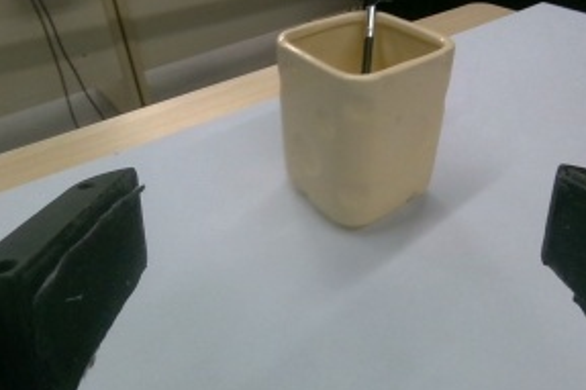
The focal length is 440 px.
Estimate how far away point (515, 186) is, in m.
0.309
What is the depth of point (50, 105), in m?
1.292
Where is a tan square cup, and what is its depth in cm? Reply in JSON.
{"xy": [362, 119], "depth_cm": 22.5}
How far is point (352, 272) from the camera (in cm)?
25.3
